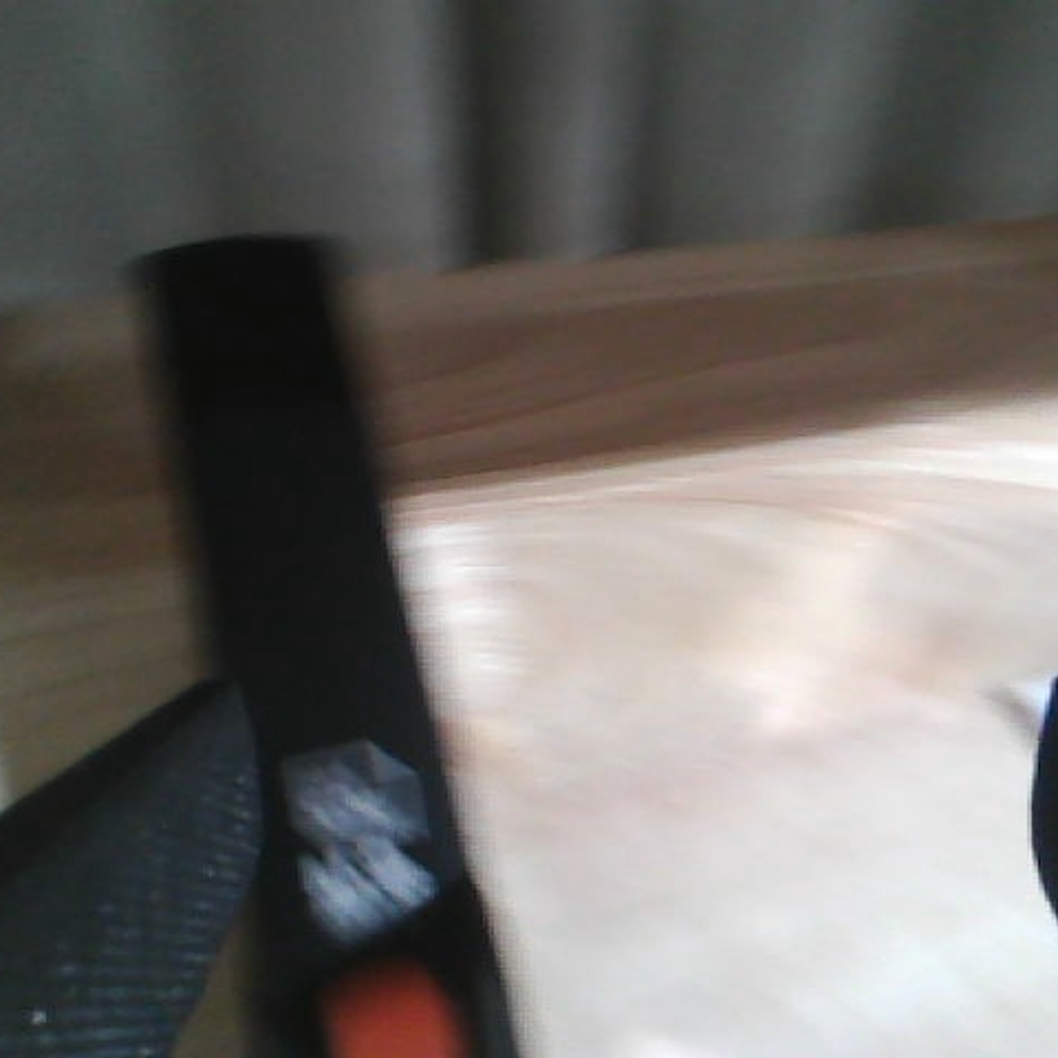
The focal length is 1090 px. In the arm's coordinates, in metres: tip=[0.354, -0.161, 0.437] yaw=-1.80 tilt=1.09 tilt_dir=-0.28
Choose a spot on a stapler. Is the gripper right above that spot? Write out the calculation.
Stapler: at (278, 616)
Spot straight below the gripper: (585, 1015)
Error right in the picture: about -0.055 m
Error up in the picture: about 0.044 m
Picture right, in the arm's axes = (cos(yaw), sin(yaw)) = (cos(-1.80), sin(-1.80)) = (-0.227, -0.974)
Picture up, in the arm's axes = (-sin(yaw), cos(yaw)) = (0.974, -0.227)
Move = error right * picture right + error up * picture up = -0.055 * (-0.227, -0.974) + 0.044 * (0.974, -0.227) = (0.055, 0.044) m
Target = tip + move = (0.354, -0.161) + (0.055, 0.044) = (0.409, -0.117) m
Distance to move = sqrt(0.055^2 + 0.044^2) = 0.070 m
Lined up (within 0.02 m)? 0.070 >= 0.02, so no
